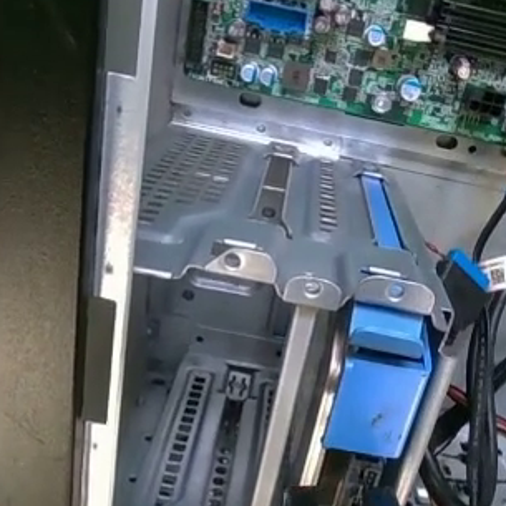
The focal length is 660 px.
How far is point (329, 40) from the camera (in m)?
0.25
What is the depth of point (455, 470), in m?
0.33
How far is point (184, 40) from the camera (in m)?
0.25
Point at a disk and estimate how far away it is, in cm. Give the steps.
Pixel: (375, 392)
Endpoints: (340, 374), (423, 391)
Size in pixels = √((423 - 340)² + (391 - 374)²) = 85 px
Actual size ≈ 2.1 cm
Depth = focal length × actual size / size in pixels = 660 × 2.1 / 85 = 16.3 cm
